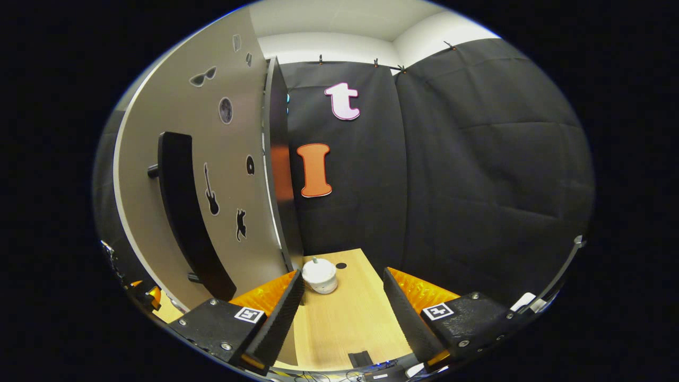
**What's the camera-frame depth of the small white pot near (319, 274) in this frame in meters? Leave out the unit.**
0.603

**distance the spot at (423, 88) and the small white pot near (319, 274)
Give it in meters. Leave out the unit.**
1.278

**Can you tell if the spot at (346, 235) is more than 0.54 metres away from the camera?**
Yes

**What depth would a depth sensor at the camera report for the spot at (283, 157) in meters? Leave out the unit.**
0.579

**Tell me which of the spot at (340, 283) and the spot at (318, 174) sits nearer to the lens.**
spot at (340, 283)

